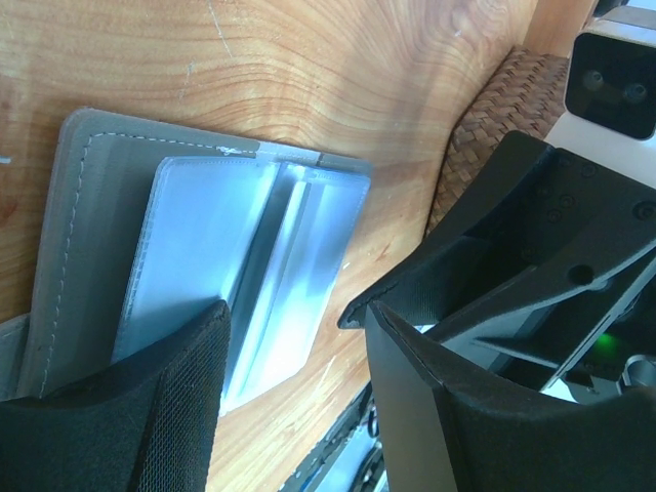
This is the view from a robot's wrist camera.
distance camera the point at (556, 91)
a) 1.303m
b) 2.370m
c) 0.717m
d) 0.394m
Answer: d
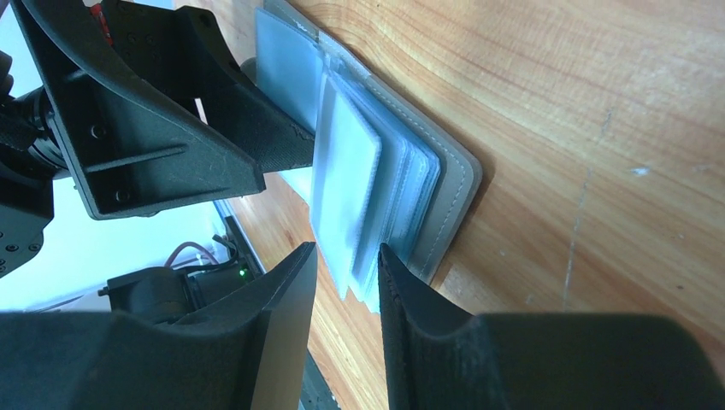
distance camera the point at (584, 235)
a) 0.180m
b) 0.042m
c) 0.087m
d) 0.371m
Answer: c
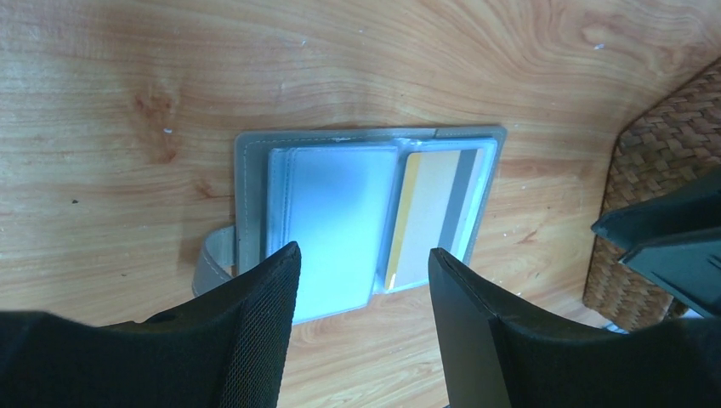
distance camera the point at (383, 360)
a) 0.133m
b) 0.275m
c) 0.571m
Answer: b
